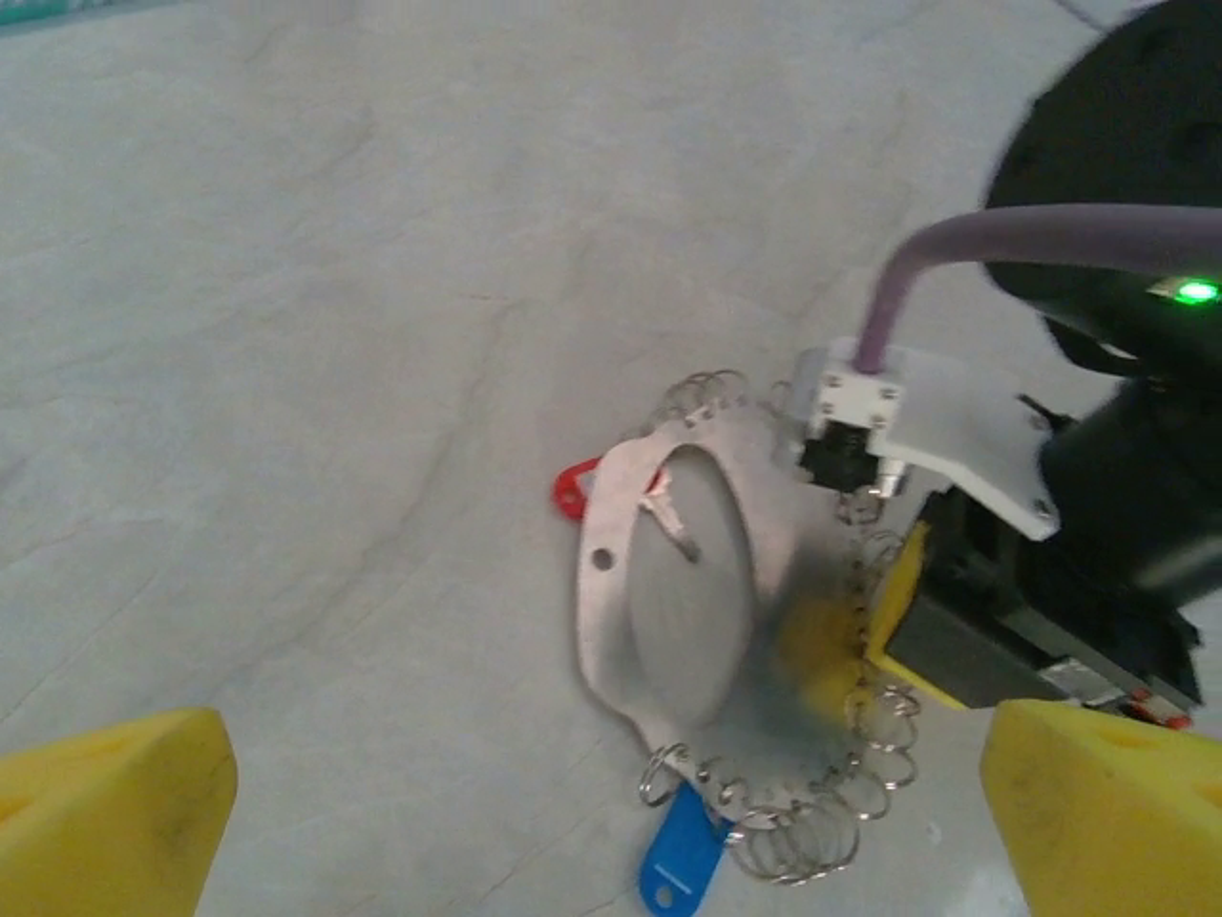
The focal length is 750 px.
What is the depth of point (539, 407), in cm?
32.2
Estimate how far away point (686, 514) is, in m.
0.311
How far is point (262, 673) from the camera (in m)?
0.250
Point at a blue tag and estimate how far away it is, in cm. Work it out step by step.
Location: (684, 851)
Endpoints: (654, 842), (713, 870)
Apparent size = √((713 − 654)² + (870 − 842)²) = 65 px
Real size ≈ 2.1 cm
Depth = focal length × real size / apparent size = 750 × 2.1 / 65 = 24.2 cm
